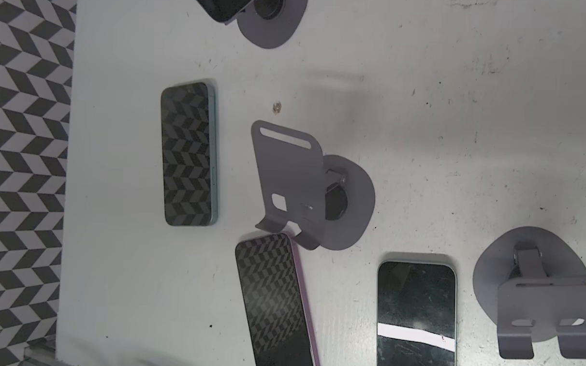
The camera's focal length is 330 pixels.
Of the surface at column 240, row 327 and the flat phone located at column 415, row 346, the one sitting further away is the surface at column 240, row 327.
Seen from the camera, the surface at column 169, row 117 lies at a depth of 423mm.
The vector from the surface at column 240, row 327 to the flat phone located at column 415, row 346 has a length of 192mm.
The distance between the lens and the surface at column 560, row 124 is 225mm.
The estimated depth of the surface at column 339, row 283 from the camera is 310mm.
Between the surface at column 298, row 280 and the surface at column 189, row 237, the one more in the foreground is the surface at column 298, row 280.
